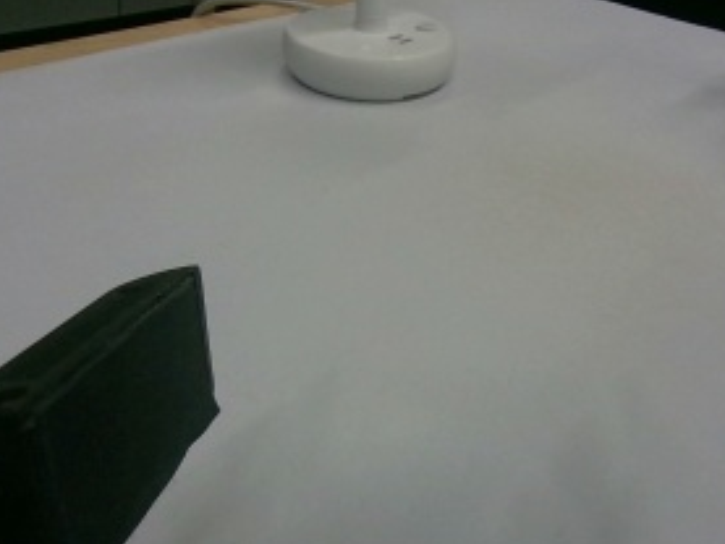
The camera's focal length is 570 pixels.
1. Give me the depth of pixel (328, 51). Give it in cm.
35.5 centimetres
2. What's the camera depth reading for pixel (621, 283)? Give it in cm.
22.9 centimetres
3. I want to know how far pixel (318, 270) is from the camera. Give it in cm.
23.8 centimetres
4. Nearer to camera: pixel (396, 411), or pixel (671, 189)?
pixel (396, 411)
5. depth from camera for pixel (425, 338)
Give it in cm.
20.8 centimetres
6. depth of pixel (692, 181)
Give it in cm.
29.5 centimetres
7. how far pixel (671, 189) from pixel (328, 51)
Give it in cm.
21.9 centimetres
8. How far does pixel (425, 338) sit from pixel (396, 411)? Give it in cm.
3.4 centimetres
